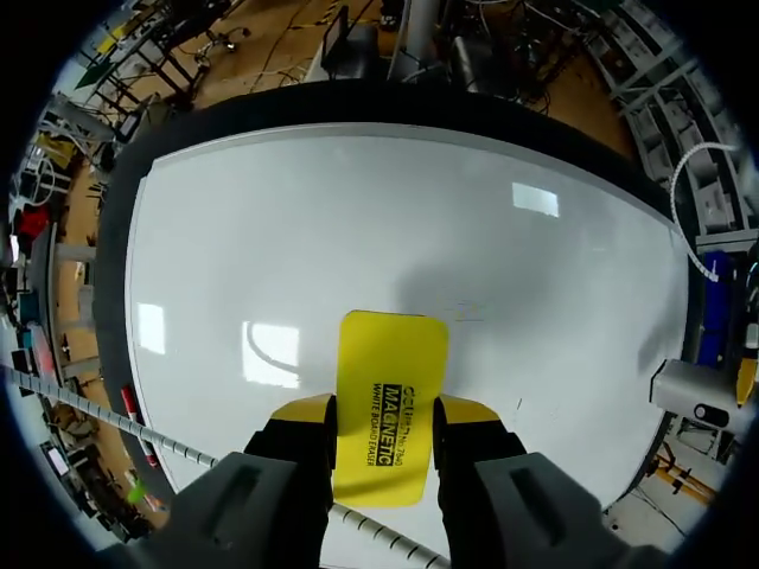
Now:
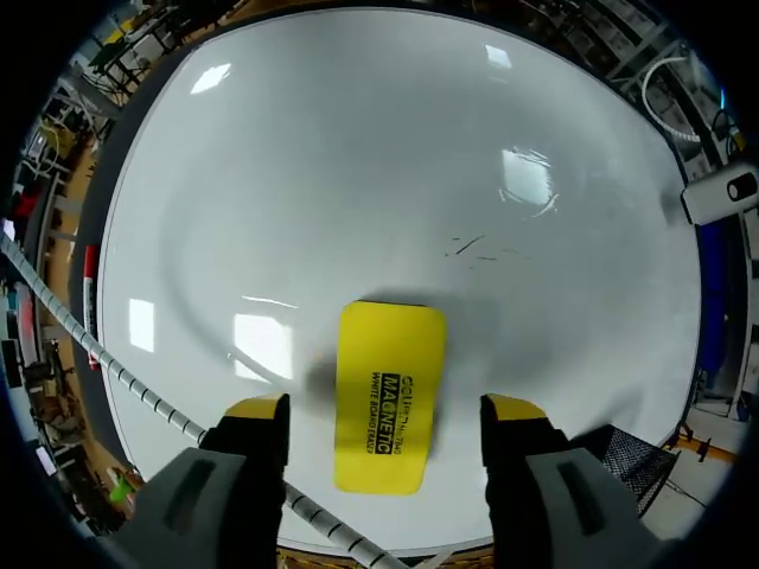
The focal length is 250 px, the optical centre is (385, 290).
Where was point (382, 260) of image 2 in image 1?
hidden
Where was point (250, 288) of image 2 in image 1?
hidden
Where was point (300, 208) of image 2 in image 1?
hidden
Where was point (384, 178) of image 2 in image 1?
hidden
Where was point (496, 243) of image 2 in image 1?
hidden
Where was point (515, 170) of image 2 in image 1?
hidden
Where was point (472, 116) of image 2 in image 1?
hidden
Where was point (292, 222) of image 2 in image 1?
hidden
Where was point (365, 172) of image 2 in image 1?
hidden
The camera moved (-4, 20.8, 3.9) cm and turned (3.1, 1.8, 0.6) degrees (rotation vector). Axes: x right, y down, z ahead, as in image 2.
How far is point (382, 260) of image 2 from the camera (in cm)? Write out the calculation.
Same point in image 1: hidden, so can't triangulate
Depth: about 13.7 cm
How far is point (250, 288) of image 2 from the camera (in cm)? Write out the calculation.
Same point in image 1: hidden, so can't triangulate
Depth: about 13.3 cm
